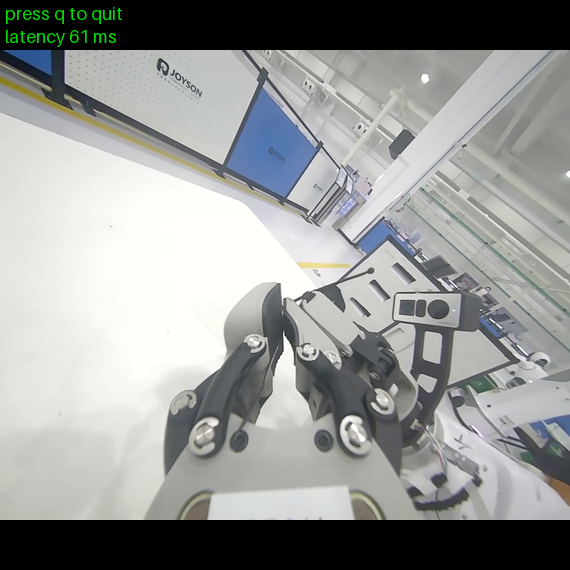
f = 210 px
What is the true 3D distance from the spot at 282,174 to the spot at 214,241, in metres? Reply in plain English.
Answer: About 2.80 m apart.
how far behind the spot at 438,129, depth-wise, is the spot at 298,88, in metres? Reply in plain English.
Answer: The gap is 1.39 m.
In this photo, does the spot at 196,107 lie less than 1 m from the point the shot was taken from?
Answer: No.
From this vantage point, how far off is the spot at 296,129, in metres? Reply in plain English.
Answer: 2.31 m from the camera.
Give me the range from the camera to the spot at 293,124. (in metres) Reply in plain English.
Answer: About 2.25 m from the camera.
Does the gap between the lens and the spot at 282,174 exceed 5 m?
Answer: No.
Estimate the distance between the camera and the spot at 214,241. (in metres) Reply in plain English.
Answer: It's 0.40 m away.
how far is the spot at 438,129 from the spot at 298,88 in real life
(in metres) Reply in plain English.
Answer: 3.01 m
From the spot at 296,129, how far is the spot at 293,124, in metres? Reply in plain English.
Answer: roughly 0.07 m
